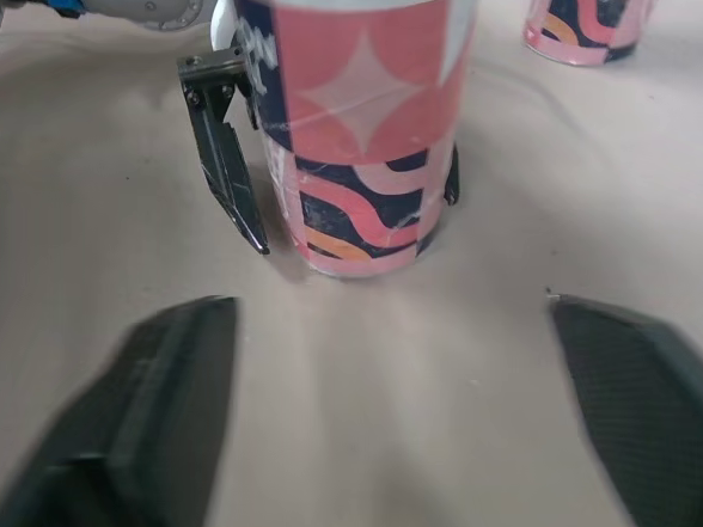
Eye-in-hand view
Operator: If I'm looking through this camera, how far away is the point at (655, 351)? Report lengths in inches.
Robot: approximately 2.7 in
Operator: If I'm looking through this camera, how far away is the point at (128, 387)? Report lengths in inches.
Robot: approximately 2.4 in
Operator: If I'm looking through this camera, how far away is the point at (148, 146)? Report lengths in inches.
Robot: approximately 8.6 in
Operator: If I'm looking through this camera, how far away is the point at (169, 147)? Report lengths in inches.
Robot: approximately 8.6 in
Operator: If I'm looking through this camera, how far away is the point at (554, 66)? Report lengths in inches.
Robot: approximately 10.9 in
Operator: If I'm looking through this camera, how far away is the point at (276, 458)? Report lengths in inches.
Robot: approximately 5.0 in
